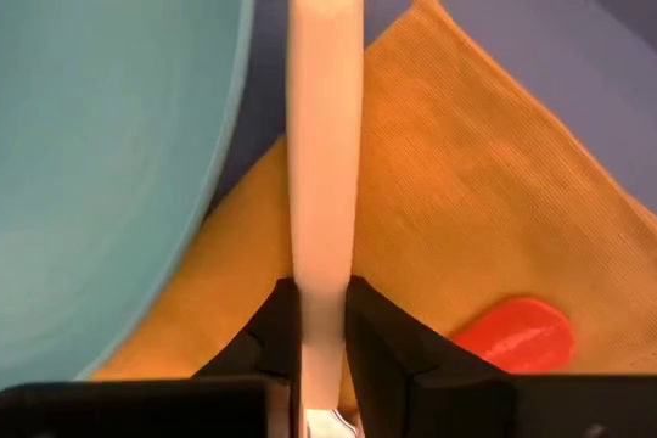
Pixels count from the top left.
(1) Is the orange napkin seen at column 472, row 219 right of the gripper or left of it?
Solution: Right
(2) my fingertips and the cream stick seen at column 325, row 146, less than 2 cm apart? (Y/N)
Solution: N
